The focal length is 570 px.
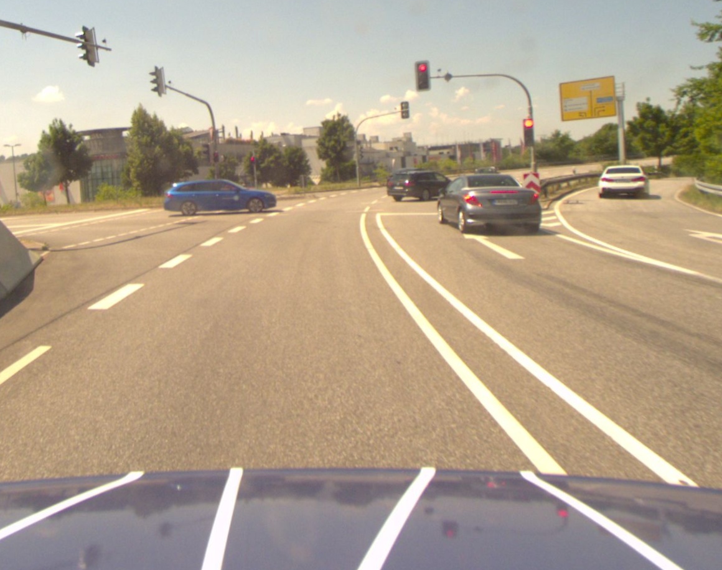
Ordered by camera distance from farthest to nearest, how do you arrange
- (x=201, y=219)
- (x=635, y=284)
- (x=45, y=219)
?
(x=45, y=219) > (x=201, y=219) > (x=635, y=284)

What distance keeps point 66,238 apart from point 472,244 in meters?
11.3

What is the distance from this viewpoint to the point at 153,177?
4613 cm

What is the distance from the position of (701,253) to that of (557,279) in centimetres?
412

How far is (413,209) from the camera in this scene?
75.5 ft

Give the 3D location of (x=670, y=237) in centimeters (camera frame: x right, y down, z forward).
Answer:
(641, -118, 1410)

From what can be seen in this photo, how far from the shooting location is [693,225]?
1657cm

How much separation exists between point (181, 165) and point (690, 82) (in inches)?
1396

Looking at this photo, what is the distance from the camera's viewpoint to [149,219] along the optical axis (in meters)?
21.3

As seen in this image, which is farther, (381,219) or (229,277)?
(381,219)

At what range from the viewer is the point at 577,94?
53.7m

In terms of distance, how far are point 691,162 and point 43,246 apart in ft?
230

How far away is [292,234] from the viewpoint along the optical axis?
1487 cm

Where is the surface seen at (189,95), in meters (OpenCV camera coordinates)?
(-8.48, -9.20, 25.81)

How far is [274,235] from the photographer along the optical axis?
48.2 feet

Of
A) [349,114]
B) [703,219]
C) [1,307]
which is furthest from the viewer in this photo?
[349,114]

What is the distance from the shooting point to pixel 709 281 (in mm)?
9078

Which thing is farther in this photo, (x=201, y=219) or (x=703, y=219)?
(x=201, y=219)

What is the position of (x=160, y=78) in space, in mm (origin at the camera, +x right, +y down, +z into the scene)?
(-9034, -9176, 23181)

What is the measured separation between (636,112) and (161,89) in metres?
54.3

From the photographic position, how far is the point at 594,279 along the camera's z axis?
29.9ft

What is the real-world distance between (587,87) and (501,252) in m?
47.9

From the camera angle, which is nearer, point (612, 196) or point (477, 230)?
point (477, 230)
